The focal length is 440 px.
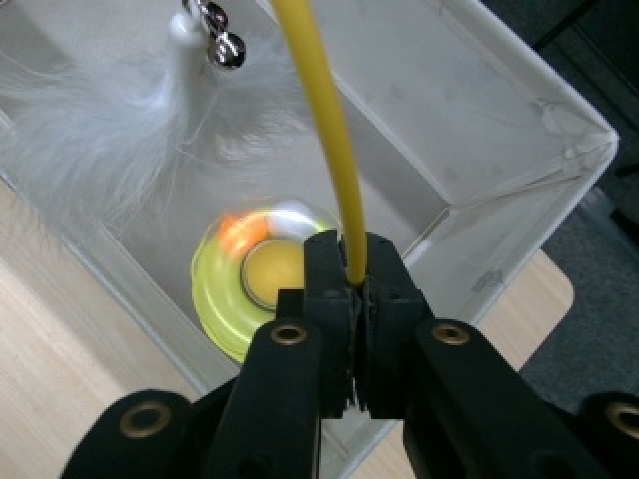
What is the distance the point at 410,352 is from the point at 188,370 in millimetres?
159

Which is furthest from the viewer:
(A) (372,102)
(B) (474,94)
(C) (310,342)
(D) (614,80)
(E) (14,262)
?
(D) (614,80)

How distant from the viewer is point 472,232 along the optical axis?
361mm

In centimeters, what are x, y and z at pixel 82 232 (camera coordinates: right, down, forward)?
(-21.5, -0.6, 38.6)

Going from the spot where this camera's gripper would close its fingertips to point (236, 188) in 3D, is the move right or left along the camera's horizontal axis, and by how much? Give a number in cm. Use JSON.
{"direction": "left", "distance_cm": 8.6}

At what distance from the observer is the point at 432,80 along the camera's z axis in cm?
36.3

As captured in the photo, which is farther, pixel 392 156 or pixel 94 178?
pixel 392 156

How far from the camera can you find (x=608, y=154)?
0.26m

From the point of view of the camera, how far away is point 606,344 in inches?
45.70

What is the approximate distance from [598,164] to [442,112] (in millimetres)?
143

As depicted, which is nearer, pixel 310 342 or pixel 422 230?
pixel 310 342

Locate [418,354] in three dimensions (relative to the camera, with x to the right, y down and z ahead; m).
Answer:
(0.016, 0.019, 0.072)

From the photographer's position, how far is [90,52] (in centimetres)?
41.2

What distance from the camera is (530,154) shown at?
329 millimetres

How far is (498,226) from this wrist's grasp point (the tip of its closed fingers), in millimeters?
243

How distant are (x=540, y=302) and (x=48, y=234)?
1.594ft

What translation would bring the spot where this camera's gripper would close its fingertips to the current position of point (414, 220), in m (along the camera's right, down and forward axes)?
(0.090, -0.026, 0.330)

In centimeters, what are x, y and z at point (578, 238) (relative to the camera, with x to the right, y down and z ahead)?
(70.3, -0.3, 119.6)

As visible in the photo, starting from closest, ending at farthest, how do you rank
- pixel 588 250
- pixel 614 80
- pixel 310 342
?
pixel 310 342 → pixel 588 250 → pixel 614 80

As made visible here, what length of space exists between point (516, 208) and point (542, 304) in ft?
0.61

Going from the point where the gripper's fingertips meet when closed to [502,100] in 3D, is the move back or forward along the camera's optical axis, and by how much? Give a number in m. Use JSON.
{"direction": "forward", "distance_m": 0.207}

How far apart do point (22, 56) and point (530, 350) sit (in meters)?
0.58

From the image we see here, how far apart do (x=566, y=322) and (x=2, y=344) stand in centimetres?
121.6

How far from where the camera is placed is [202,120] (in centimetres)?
41.9

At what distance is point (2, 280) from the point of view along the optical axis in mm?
372

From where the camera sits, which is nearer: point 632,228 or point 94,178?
point 94,178

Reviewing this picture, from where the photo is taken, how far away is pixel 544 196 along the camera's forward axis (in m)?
0.30
